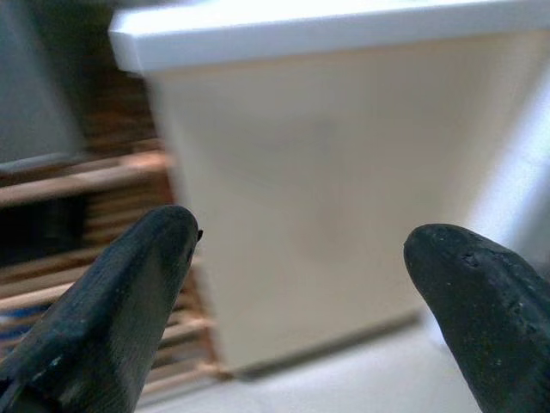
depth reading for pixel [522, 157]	55.7cm
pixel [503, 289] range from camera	6.5cm
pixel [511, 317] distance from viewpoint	6.3cm
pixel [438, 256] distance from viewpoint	8.2cm
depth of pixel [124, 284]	6.4cm
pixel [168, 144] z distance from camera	41.5cm
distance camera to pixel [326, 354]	83.0cm
